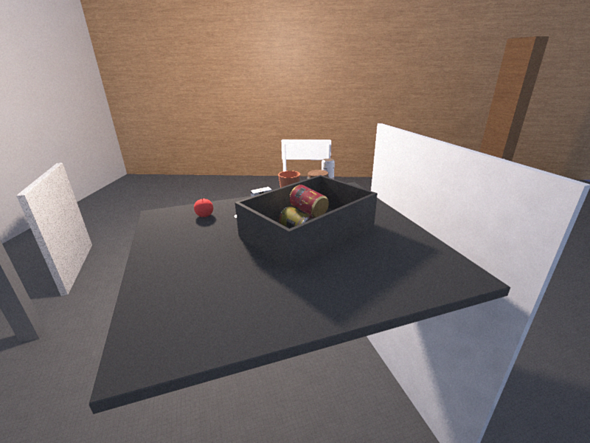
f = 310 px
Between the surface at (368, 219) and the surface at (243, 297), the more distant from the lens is the surface at (368, 219).
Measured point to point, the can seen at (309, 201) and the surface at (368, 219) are 0.226 metres apart.
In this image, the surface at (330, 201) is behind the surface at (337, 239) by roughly 0.233 metres.
